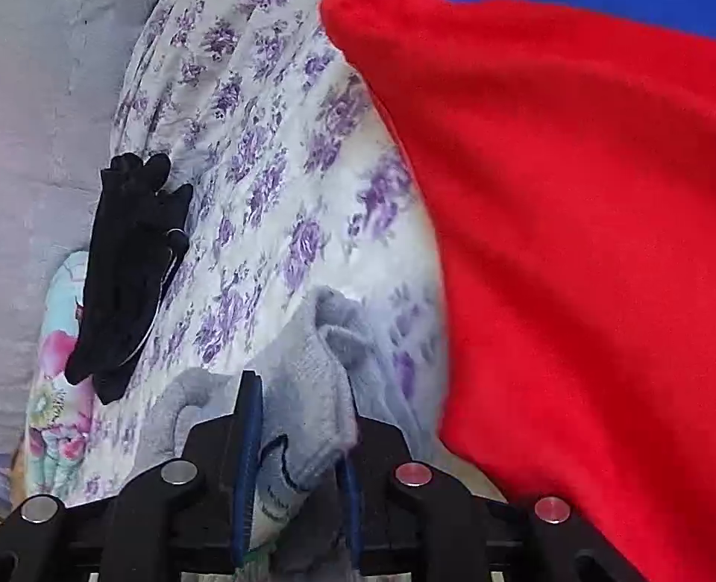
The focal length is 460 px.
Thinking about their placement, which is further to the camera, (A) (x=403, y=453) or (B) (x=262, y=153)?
(B) (x=262, y=153)

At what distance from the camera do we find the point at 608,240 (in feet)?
0.292

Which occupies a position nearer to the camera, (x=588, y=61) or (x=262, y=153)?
(x=588, y=61)

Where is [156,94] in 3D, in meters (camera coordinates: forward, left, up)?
(0.601, 0.299, 0.298)

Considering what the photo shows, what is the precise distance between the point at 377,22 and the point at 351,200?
0.085 meters

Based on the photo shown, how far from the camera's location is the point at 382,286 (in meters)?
0.177

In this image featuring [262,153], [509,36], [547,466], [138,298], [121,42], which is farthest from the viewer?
[121,42]

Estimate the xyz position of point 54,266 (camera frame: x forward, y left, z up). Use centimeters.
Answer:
(83.3, 64.7, 4.7)

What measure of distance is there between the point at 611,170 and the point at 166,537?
0.115m

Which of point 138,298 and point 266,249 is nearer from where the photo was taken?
point 266,249

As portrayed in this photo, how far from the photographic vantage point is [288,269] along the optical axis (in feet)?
0.833

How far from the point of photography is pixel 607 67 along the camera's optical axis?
9.2cm

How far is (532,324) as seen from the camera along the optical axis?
0.101 meters

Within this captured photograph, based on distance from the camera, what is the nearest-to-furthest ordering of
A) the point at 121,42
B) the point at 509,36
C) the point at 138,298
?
1. the point at 509,36
2. the point at 138,298
3. the point at 121,42

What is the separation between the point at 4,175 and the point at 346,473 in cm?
94.5

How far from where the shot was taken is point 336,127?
26.6 cm

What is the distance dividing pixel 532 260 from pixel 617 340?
0.098ft

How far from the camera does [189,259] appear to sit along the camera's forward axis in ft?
1.450

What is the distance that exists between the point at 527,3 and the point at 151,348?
0.471 meters

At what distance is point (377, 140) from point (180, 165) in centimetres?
45.9

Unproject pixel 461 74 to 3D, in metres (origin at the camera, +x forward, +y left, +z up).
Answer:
(0.131, -0.034, 0.067)

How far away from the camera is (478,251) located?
121mm

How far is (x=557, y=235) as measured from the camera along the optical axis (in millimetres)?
100
